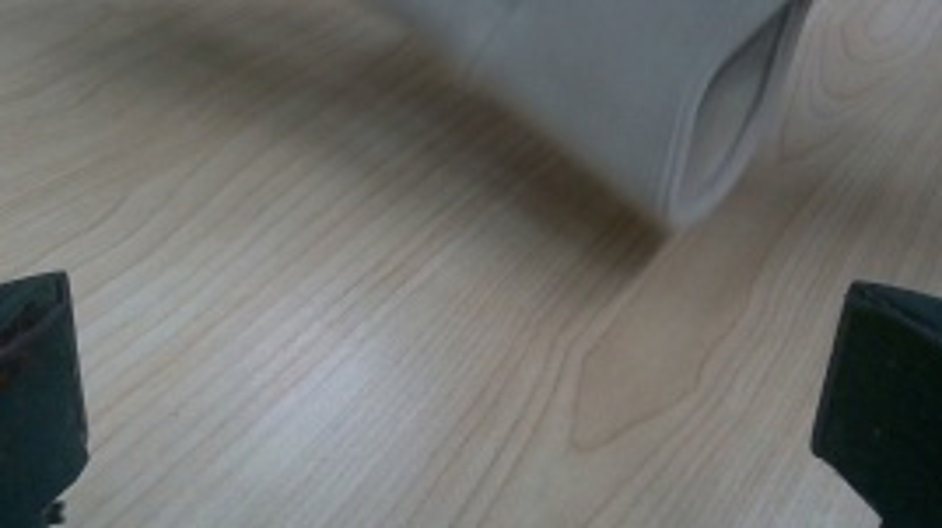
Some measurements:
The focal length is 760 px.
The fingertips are 1.8 inches off the work surface.
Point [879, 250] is 0.0 inches above the work surface.
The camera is 5.2 inches above the work surface.
